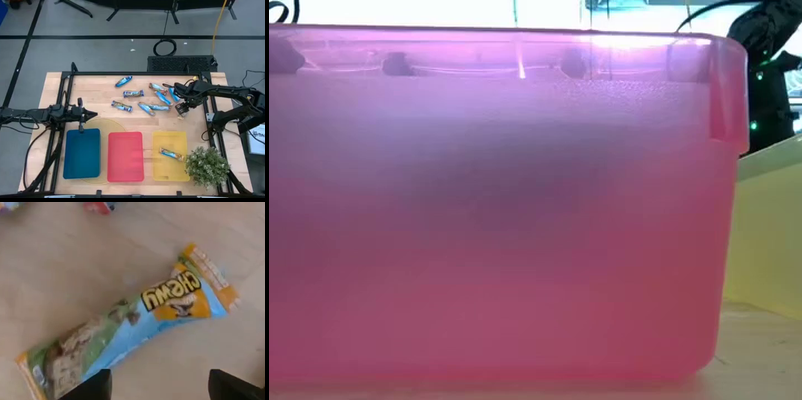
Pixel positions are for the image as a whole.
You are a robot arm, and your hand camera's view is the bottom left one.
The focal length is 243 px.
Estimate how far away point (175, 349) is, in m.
0.158
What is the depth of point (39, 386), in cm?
14.8
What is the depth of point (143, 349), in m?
0.154
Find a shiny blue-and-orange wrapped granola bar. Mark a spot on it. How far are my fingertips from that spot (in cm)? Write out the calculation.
Where the fingertips would meet: at (160, 378), depth ≈ 10.9 cm
Shiny blue-and-orange wrapped granola bar: at (129, 325), depth ≈ 13.4 cm
Ahead = object depth - fingertip depth = 13.4 - 10.9 = 2.5 cm
Right of the fingertips ≈ -1.5 cm
Down from the fingertips ≈ -2.5 cm
Straight-line distance = sqrt(ahead^2 + right^2 + down^2) = sqrt(2.5^2 + (-1.5)^2 + (-2.5)^2) = 3.8 cm
